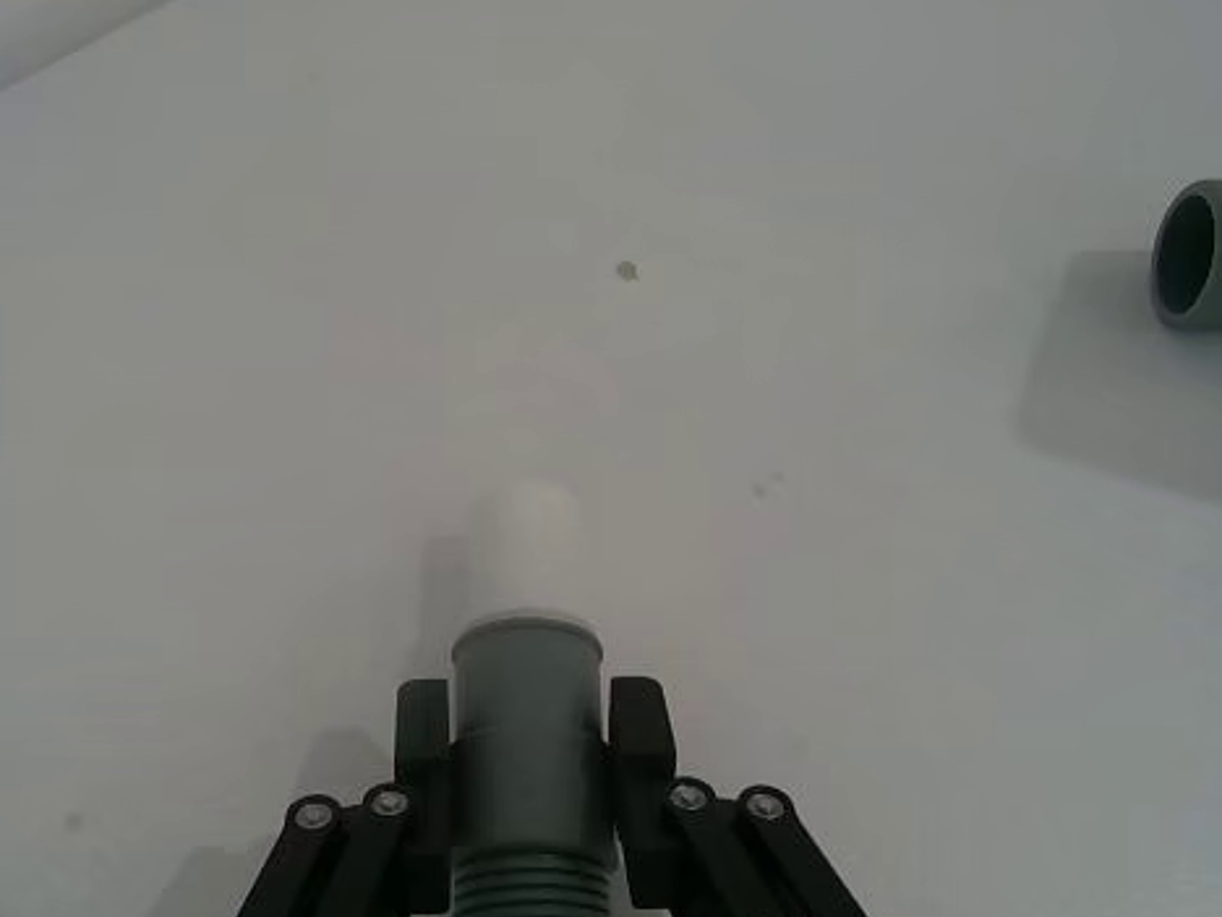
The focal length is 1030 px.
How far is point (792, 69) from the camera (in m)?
0.275
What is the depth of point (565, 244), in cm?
24.3
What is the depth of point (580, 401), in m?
0.220
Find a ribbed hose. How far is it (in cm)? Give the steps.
Position in the image: (510, 889)
Endpoints: (454, 893), (605, 888)
Span in pixels = √((605 − 454)² + (893 − 888)²) = 151 px
Actual span ≈ 2.2 cm
Distance = focal length × actual span ÷ span in pixels = 1030 × 2.2 ÷ 151 = 15.0 cm
